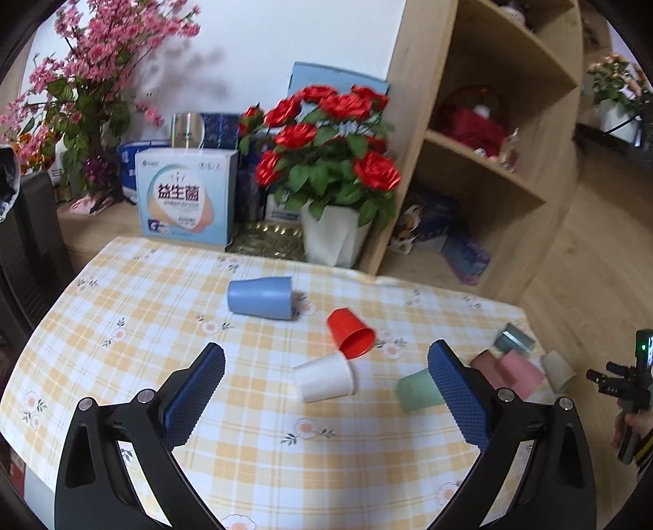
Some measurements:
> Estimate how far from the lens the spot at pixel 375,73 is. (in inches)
About 23.2 in.
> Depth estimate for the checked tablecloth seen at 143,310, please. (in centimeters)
Around 35.6 cm.
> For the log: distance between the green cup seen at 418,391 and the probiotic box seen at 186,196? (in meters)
The distance is about 0.626 m.
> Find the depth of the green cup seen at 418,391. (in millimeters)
Somewhere near 299 mm.
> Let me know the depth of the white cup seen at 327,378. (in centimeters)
The depth is 29.3 cm.
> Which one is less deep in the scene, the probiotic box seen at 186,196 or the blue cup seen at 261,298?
The blue cup is closer to the camera.
